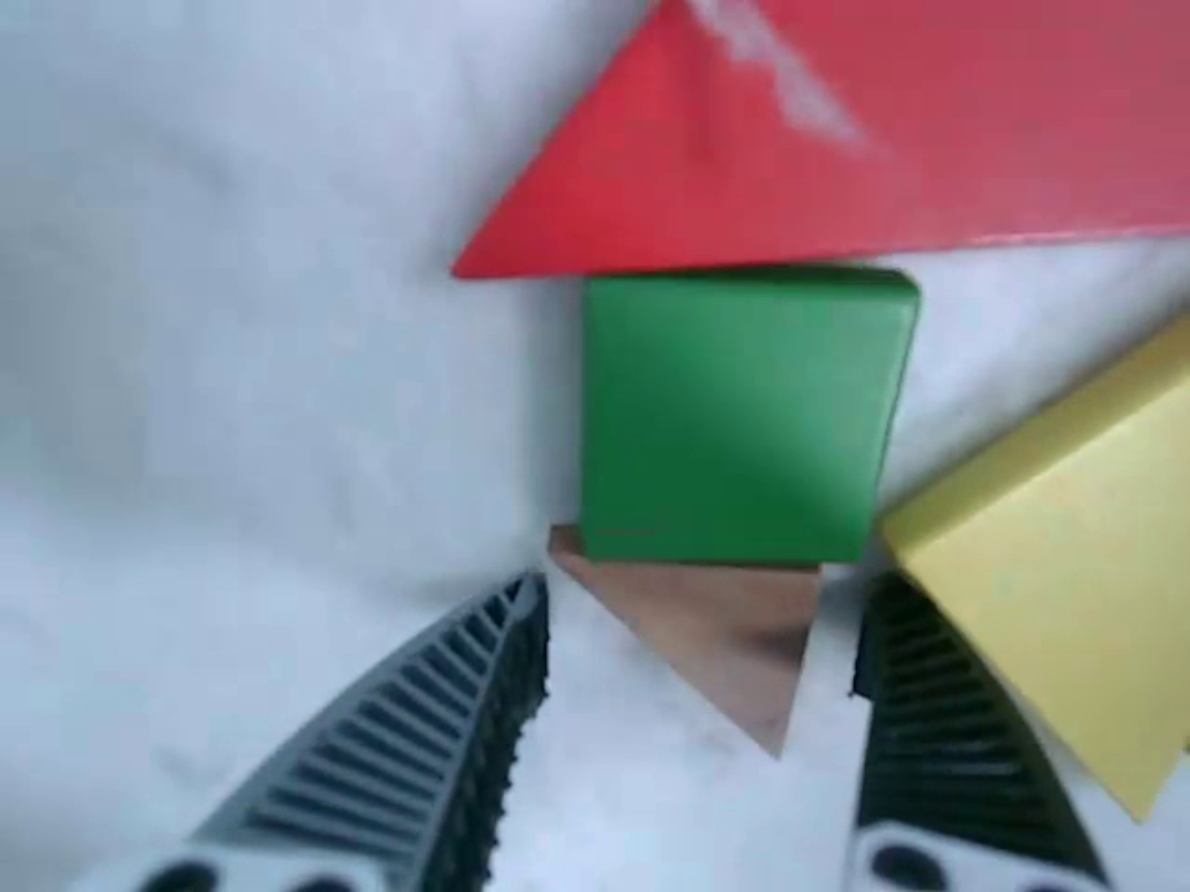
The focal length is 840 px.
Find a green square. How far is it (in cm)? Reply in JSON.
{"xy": [740, 389], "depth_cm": 9.8}
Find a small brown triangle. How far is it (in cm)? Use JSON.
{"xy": [729, 627], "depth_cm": 11.7}
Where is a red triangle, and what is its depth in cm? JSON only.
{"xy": [993, 119], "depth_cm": 8.4}
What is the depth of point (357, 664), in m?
0.131
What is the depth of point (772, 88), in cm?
8.4
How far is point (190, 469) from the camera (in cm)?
11.5
